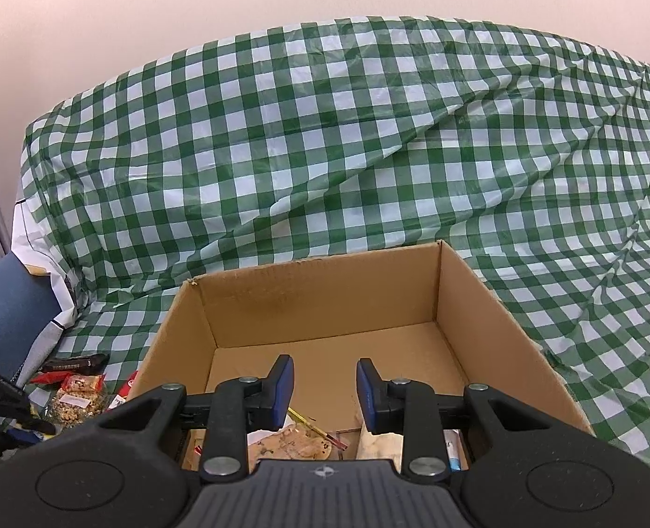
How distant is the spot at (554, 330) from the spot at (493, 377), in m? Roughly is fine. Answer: 0.21 m
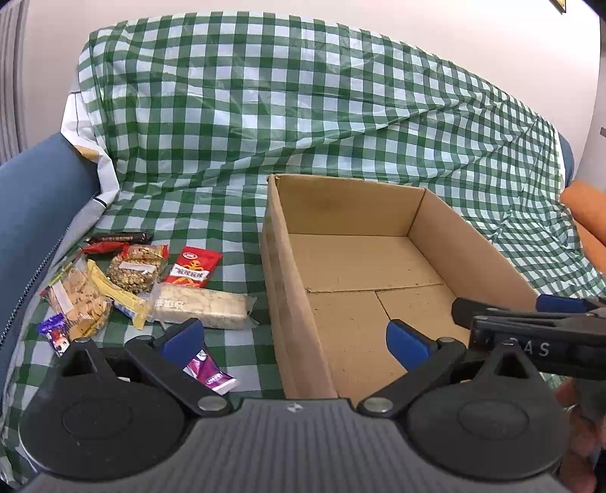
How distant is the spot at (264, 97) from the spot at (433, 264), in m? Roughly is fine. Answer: 0.48 m
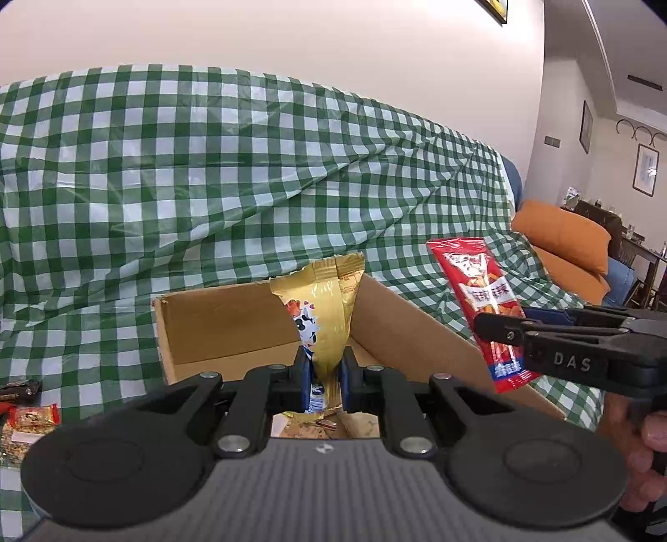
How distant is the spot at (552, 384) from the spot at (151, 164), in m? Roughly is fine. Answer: 0.83 m
